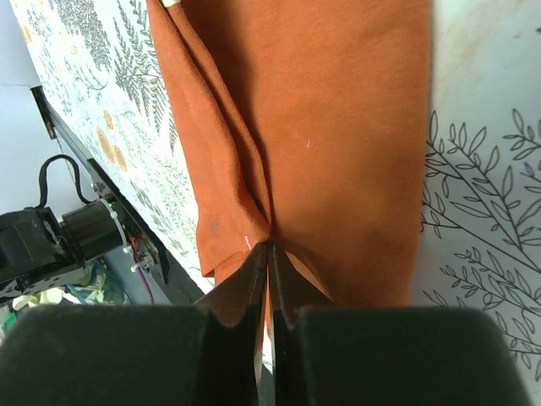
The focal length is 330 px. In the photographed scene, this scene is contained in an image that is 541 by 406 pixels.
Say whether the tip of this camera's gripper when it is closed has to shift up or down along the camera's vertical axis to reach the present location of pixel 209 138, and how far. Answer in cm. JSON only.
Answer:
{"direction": "up", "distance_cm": 4.9}

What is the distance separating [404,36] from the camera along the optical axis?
0.077 m

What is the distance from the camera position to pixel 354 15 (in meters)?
0.082

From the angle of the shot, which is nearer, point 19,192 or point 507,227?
point 507,227

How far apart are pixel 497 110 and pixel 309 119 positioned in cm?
5.3

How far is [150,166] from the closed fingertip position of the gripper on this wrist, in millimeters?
159

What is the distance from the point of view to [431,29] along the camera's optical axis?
7.6 cm

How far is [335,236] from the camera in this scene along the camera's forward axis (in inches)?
4.74

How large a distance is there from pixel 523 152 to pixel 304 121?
6.2 cm

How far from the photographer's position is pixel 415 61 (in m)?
0.078

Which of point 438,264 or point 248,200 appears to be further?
point 248,200

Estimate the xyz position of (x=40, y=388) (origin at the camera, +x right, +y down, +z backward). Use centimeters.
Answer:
(-2.1, 1.6, -2.9)

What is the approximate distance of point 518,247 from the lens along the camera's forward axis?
8.1cm

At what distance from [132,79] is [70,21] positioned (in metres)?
0.112

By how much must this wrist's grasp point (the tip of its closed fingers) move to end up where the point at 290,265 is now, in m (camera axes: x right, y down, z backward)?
(0.008, 0.000, 0.038)

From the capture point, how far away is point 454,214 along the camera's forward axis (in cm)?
9.0

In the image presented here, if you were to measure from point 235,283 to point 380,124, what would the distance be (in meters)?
0.060

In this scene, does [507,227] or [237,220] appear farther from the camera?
[237,220]

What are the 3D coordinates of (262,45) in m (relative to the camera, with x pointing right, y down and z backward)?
(-0.003, -0.055, -0.113)

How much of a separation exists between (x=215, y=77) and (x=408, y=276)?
0.326ft

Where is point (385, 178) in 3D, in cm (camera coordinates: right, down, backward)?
(3.3, -0.8, -9.6)

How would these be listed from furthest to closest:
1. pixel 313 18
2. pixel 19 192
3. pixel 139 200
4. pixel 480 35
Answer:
pixel 19 192
pixel 139 200
pixel 313 18
pixel 480 35

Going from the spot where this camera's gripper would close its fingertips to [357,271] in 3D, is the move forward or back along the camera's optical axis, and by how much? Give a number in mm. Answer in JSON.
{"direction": "back", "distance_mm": 31}

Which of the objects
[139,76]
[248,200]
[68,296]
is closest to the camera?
[248,200]

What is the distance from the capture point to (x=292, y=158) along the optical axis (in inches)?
4.86

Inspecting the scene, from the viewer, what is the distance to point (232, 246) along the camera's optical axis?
17.2cm

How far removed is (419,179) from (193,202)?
165mm
